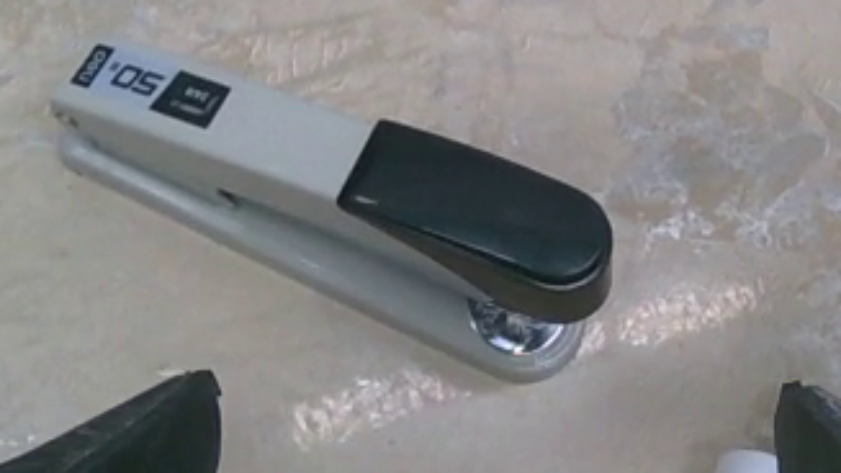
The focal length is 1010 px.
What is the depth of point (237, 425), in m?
0.26
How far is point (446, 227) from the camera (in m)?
0.23
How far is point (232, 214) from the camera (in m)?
0.27
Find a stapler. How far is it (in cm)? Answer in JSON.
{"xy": [474, 253], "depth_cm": 22.6}
